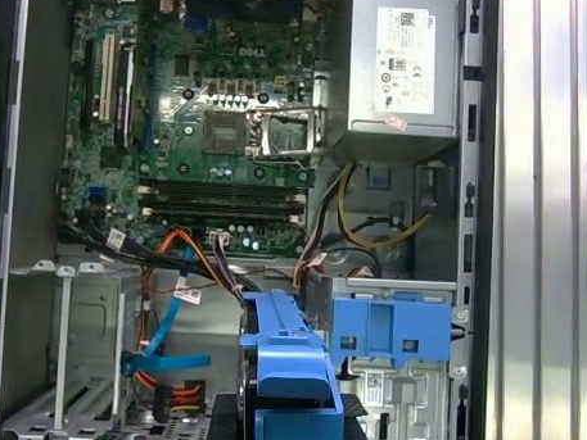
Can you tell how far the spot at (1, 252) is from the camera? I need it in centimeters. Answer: 33.1 cm
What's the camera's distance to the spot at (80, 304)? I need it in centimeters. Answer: 49.2 cm
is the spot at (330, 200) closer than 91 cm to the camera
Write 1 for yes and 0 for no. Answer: 1
